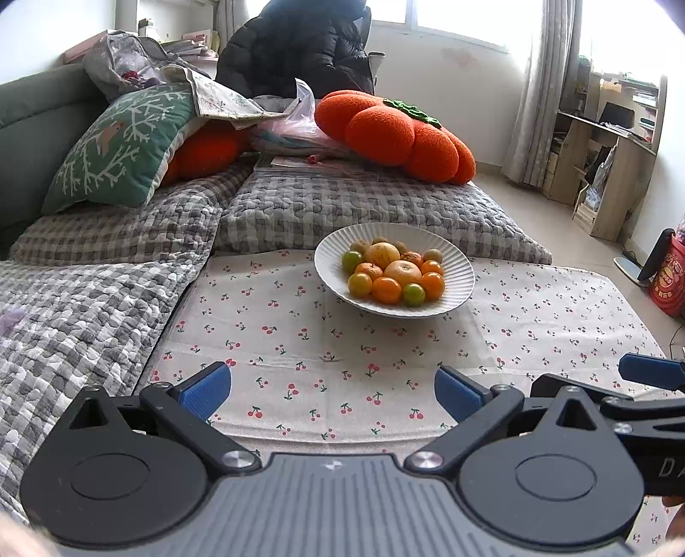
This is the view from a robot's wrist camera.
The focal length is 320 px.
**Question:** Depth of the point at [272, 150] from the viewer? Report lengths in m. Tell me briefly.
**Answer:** Depth: 0.6 m.

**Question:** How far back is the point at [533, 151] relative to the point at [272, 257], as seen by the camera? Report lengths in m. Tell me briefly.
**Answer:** Estimated 1.4 m.

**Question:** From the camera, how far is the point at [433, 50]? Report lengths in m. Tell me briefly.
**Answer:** About 1.7 m from the camera.

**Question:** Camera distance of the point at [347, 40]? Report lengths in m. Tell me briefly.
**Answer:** About 1.0 m from the camera.

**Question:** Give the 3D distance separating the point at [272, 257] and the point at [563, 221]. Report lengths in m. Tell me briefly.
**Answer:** Close to 2.0 m.

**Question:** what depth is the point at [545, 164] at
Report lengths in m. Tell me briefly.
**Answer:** Estimated at 1.9 m.

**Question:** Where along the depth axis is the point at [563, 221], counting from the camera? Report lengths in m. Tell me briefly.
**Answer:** It's roughly 1.7 m from the lens.

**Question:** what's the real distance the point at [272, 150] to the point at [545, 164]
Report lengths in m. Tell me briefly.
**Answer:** Around 2.2 m.

